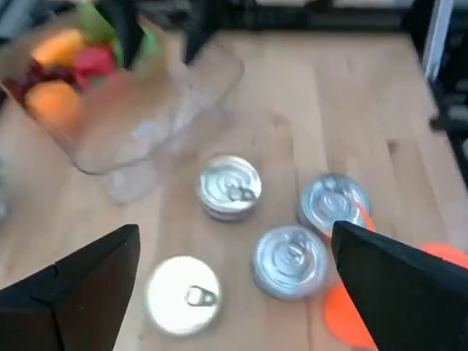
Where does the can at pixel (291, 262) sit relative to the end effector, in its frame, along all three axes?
3 inches to the right, 6 inches down, 8 inches forward
